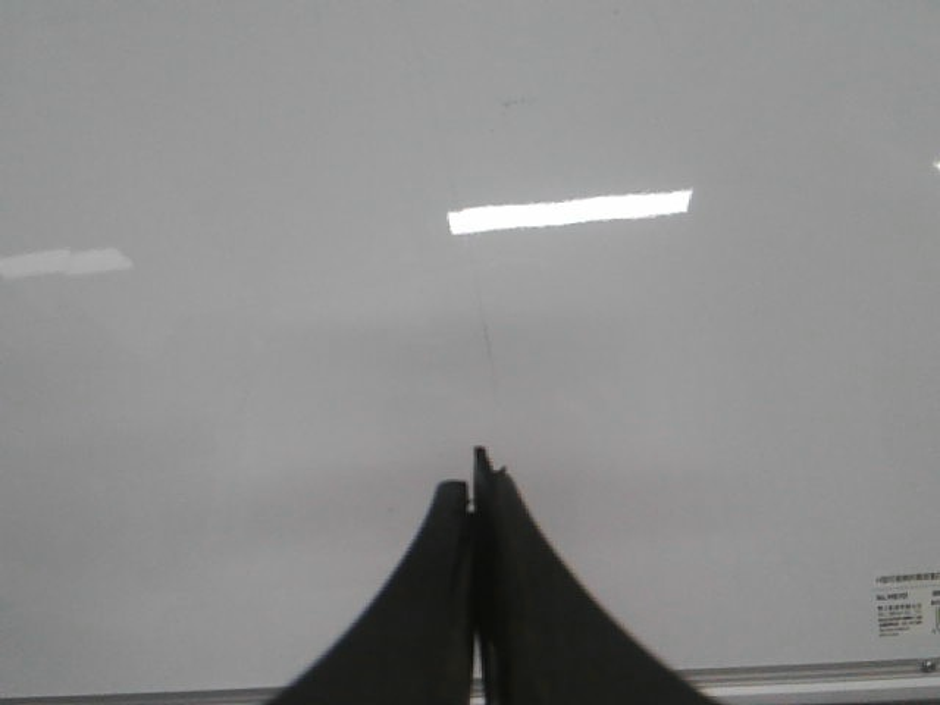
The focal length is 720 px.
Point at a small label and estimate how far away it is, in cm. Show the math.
Position in the image: (906, 602)
Endpoints: (905, 574), (909, 635)
Span in pixels = sqrt((909 - 905)^2 + (635 - 574)^2) = 61 px
Actual span ≈ 2.7 cm
Depth = focal length * actual span / span in pixels = 720 * 2.7 / 61 = 31.9 cm
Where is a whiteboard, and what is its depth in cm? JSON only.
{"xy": [222, 442], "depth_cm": 31.7}
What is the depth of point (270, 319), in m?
0.313
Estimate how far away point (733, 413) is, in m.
0.305
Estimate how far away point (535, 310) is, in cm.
30.7
